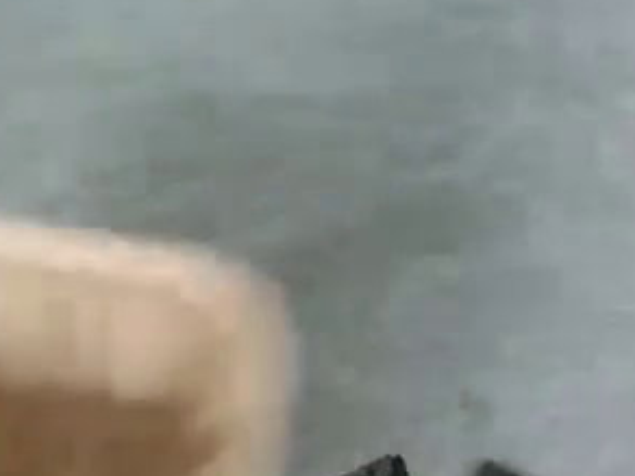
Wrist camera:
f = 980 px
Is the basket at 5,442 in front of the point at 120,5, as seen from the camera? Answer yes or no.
Yes.
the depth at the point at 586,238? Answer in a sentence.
The camera is 34.7 centimetres from the point at 586,238.
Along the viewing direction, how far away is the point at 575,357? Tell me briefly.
33.2 centimetres or so.
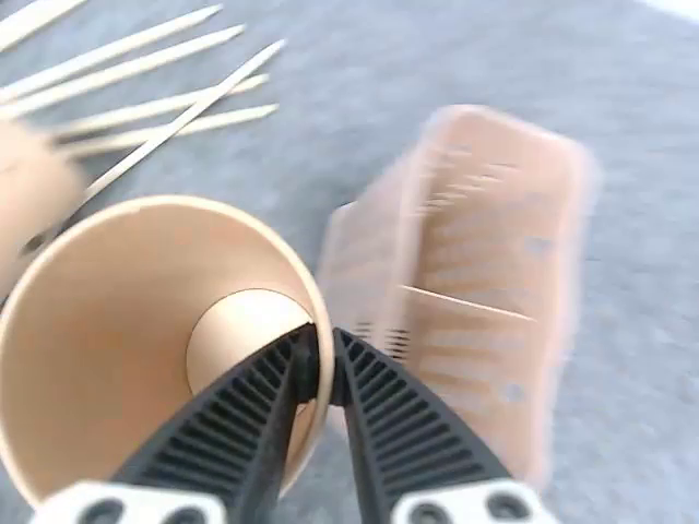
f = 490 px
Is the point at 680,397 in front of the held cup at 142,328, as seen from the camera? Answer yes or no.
No.
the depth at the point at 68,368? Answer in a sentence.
The camera is 15.0 centimetres from the point at 68,368.
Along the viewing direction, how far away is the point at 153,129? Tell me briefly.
31.8 centimetres or so.
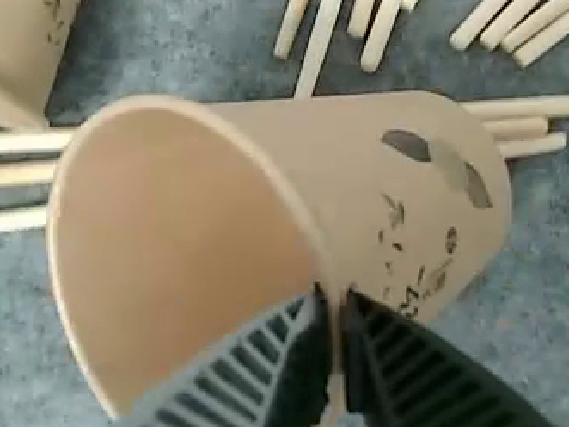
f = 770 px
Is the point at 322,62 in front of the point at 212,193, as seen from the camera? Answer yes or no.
No.
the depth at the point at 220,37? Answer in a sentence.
The camera is 22.6 centimetres from the point at 220,37.
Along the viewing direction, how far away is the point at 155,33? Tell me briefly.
22.8 centimetres or so.
